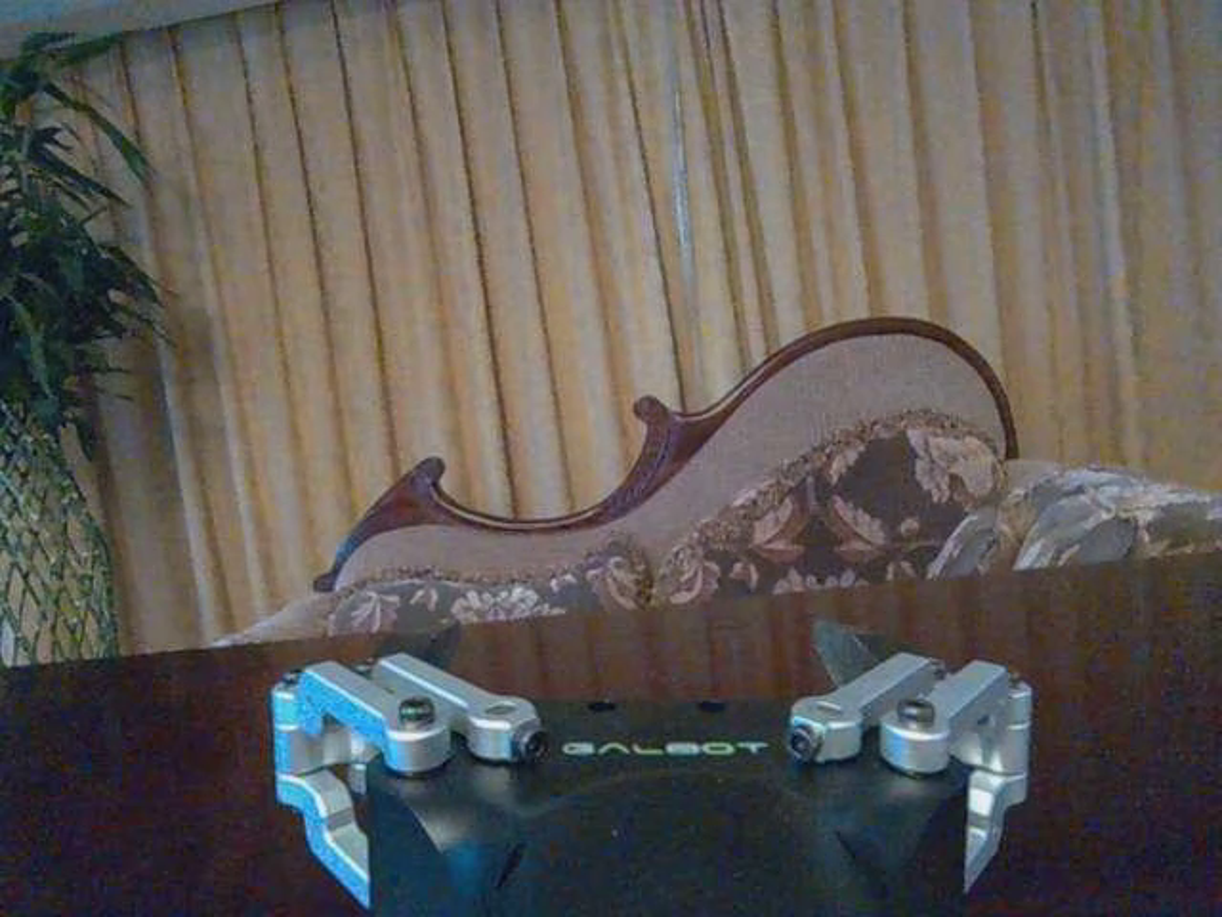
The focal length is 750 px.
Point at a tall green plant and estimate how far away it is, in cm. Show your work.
Pixel: (73, 295)
Endpoints: (80, 42), (80, 434)
Span in pixels = 434 − 42 = 392 px
Actual span ≈ 97.9 cm
Distance = focal length × actual span / span in pixels = 750 × 97.9 / 392 = 187.3 cm
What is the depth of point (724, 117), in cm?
220.2
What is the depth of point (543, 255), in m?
2.287
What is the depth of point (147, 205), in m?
2.429
